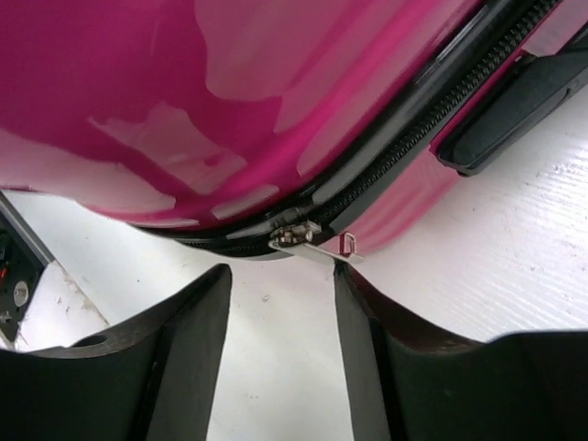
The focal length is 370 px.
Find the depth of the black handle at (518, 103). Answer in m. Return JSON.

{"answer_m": 0.122}

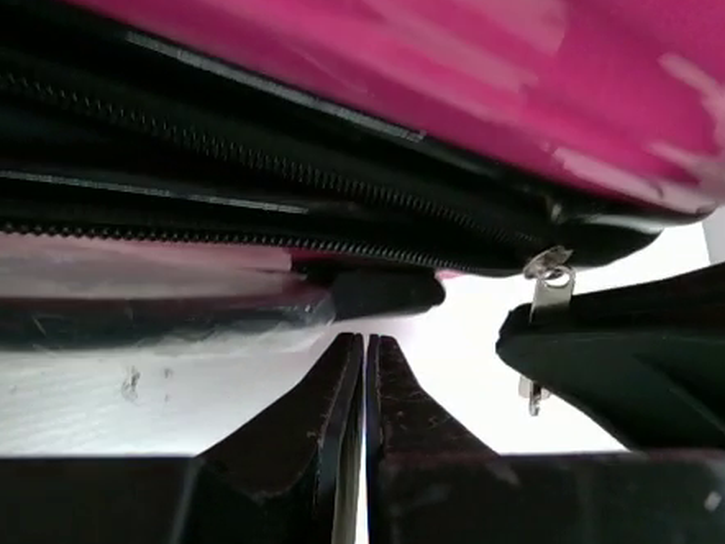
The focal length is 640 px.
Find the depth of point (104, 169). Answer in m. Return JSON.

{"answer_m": 0.103}

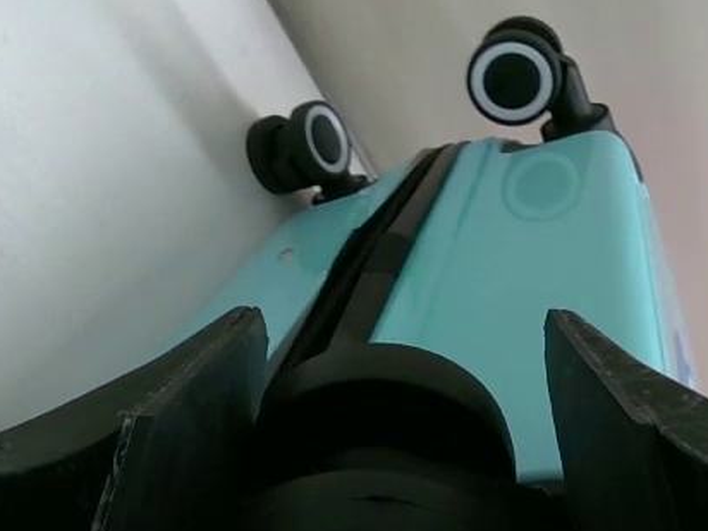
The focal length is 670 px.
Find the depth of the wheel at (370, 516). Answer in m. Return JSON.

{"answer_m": 0.094}

